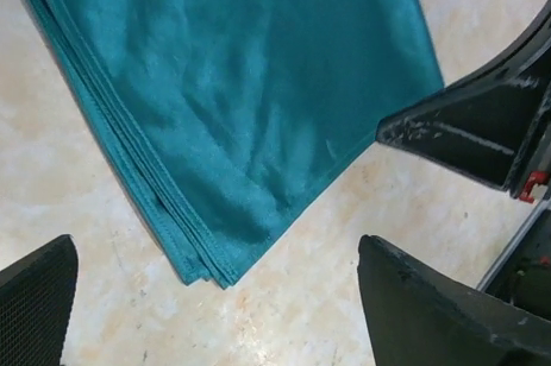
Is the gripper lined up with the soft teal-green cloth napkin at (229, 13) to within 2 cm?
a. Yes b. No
b

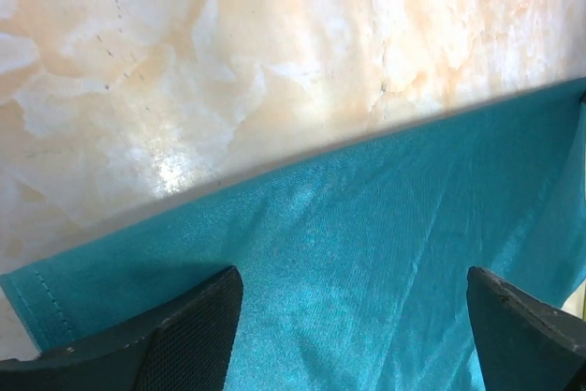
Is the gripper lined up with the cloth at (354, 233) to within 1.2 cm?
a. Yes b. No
b

